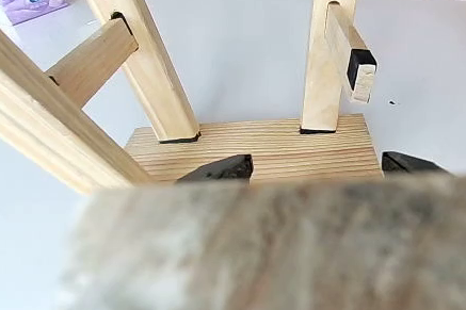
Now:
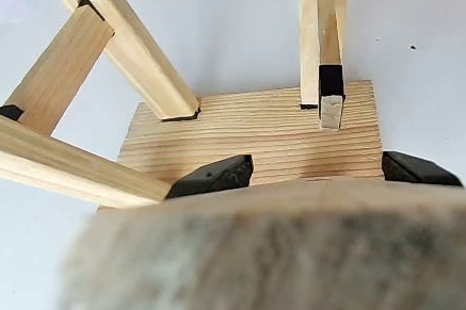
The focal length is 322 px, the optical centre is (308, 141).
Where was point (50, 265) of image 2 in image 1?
[1, 253]
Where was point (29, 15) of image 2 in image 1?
[51, 41]
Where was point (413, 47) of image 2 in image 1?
[393, 103]
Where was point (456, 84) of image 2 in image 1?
[430, 135]
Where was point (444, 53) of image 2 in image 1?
[420, 111]
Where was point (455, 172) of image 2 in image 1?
hidden
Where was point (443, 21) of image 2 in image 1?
[421, 87]
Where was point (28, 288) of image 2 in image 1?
out of view
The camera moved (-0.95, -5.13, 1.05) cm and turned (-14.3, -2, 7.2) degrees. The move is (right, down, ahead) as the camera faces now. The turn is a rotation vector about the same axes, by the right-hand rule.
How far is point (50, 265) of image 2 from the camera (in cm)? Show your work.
In image 1: (1, 253)
Lens distortion: small
With the camera's turn undone = (1, 253) rotated by (14.3, 2, -7.2) degrees = (50, 199)
Parallax in y = 199 − 265 = -66 px
Pixels from centre = 199 − 141 = 58 px
Depth = (focal length × move down − pixels from centre × move ahead) ÷ parallax = (322 × (-5.13) − 58 × 1.05) ÷ (-66) = (-1651.86 − 60.9) ÷ (-66) = -1712.76 ÷ (-66) = 26.0 cm
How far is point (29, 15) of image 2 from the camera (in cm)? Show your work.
In image 1: (51, 41)
Lens distortion: small
With the camera's turn undone = (51, 41) rotated by (14.3, 2, -7.2) degrees = (27, -15)
Parallax in y = -15 − 15 = -30 px
Pixels from centre = -15 − 141 = -156 px
Depth = (focal length × move down − pixels from centre × move ahead) ÷ parallax = (322 × (-5.13) − (-156) × 1.05) ÷ (-30) = (-1651.86 − (-163.8)) ÷ (-30) = -1488.06 ÷ (-30) = 49.6 cm
